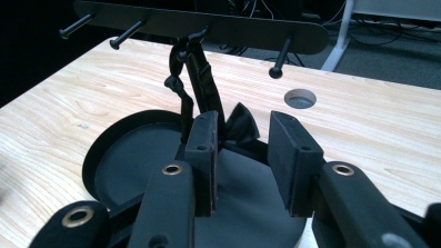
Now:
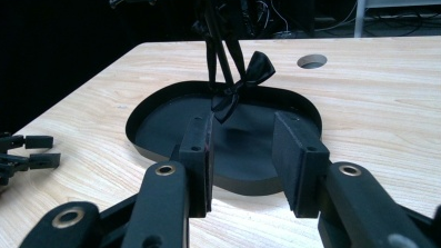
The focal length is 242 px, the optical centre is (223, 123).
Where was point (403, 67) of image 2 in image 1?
[395, 124]
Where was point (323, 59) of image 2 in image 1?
[312, 97]
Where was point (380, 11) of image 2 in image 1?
[364, 15]
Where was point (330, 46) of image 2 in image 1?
[321, 81]
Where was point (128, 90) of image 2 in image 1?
[91, 102]
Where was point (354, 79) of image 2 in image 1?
[344, 132]
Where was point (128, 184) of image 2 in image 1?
hidden
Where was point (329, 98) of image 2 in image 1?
hidden
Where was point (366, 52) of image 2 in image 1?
[357, 97]
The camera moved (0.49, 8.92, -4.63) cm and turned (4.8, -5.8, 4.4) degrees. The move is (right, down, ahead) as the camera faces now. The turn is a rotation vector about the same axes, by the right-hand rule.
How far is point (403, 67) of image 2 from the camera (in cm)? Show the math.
Match in image 1: (395, 124)
Lens distortion: small
With the camera's turn undone = (395, 124) rotated by (-4.8, 5.8, -4.4) degrees = (436, 130)
Disparity in y = 130 - 67 = 63 px
Pixels from centre = 130 - 123 = 7 px
Depth = (focal length * move down - pixels from centre * move ahead) / disparity = (242 * 8.92 - 7 * (-4.63)) / 63 = (2158.64 - (-32.41)) / 63 = 2191.05 / 63 = 34.8 cm
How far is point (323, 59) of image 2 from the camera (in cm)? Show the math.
Match in image 1: (312, 97)
Lens distortion: small
With the camera's turn undone = (312, 97) rotated by (-4.8, 5.8, -4.4) degrees = (339, 109)
Disparity in y = 109 - 59 = 50 px
Pixels from centre = 109 - 123 = -14 px
Depth = (focal length * move down - pixels from centre * move ahead) / disparity = (242 * 8.92 - (-14) * (-4.63)) / 50 = (2158.64 - 64.82) / 50 = 2093.82 / 50 = 41.9 cm
